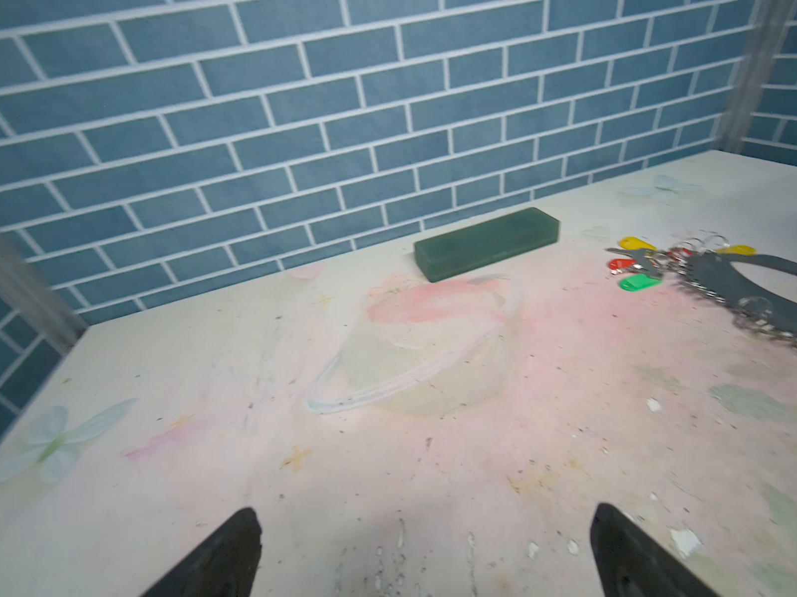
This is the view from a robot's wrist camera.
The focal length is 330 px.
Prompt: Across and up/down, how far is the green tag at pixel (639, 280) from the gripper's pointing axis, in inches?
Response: The in-plane displacement from the gripper axis to the green tag at pixel (639, 280) amounts to 9.9 in right and 1.6 in down.

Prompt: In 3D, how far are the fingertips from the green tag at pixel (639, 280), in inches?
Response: From the end effector fingertips to the green tag at pixel (639, 280) it is 15.4 in.

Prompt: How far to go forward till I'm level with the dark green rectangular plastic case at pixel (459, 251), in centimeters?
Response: The approach depth from the fingertips to the dark green rectangular plastic case at pixel (459, 251) is about 36.8 cm.

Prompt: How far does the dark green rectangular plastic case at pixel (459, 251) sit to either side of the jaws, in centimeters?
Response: To be in line with the dark green rectangular plastic case at pixel (459, 251), the fingertips should slide 5.4 cm right.

